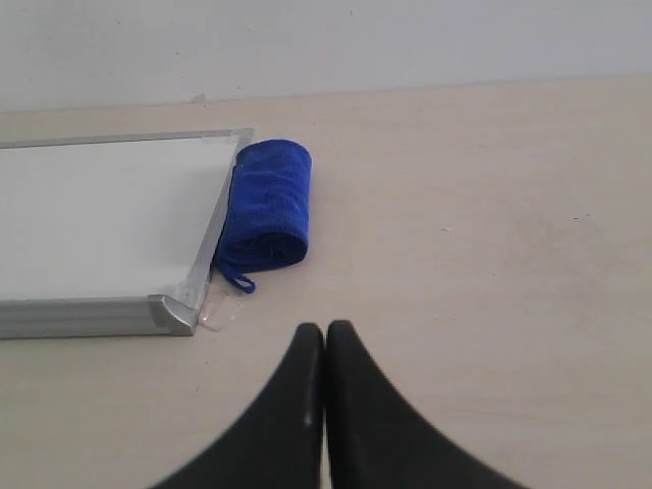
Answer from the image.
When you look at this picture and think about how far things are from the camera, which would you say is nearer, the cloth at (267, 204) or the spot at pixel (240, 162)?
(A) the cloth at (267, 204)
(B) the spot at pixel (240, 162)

(A)

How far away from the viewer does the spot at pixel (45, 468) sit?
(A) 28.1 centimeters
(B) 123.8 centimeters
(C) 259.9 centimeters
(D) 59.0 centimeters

(A)

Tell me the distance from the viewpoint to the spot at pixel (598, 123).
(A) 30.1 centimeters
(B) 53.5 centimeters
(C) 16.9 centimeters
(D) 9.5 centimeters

(B)

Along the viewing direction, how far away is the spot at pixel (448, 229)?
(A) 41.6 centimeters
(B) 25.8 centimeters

(A)

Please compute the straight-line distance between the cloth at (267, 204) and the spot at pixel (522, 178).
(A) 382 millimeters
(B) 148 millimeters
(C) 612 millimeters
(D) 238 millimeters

(D)

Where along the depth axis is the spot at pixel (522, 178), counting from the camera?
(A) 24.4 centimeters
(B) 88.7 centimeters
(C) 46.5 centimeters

(C)

